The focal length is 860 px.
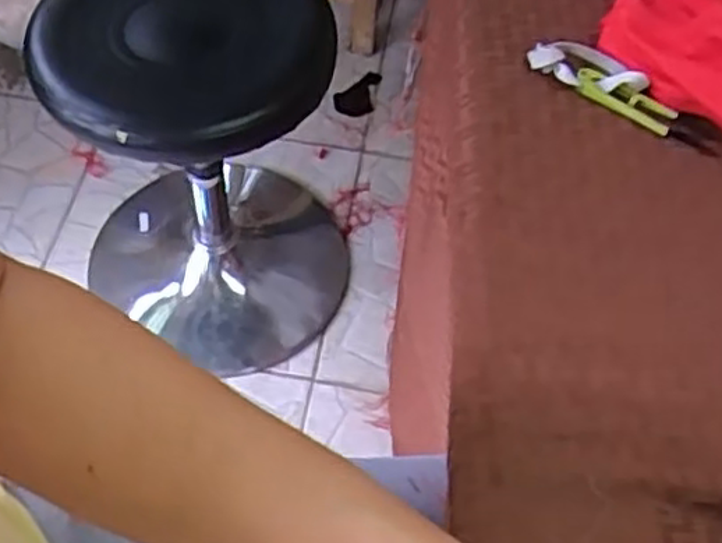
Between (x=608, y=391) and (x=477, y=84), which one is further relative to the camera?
(x=477, y=84)

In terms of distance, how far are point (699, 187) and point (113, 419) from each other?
15.45 inches

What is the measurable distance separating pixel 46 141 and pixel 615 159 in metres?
1.09

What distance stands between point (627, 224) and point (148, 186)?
3.171 ft

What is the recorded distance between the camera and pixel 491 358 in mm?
460

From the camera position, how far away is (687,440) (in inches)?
17.30

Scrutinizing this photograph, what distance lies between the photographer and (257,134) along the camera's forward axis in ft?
2.78

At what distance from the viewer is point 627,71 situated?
56.4 centimetres

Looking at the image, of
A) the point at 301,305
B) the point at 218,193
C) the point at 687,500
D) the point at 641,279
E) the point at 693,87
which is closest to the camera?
the point at 687,500

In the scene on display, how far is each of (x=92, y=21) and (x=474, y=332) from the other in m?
0.63

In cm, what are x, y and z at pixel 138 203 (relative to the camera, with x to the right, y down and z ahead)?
(-34.8, -10.7, 134.4)

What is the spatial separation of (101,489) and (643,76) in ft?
1.40

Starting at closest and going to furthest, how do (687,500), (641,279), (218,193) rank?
(687,500), (641,279), (218,193)

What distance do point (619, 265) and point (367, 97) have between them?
3.481ft

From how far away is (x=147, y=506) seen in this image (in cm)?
30.2

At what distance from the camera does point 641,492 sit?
0.42 metres

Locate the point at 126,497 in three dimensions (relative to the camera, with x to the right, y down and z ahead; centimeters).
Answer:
(-8.4, 8.0, 30.6)

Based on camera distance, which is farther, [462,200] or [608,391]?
[462,200]

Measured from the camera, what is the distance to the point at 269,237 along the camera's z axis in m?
1.31

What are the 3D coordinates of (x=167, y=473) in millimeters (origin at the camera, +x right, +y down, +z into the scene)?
(-66, 69, 292)

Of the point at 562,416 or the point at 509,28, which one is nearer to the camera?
the point at 562,416

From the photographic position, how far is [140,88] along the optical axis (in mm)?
868

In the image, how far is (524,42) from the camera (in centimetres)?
59.3
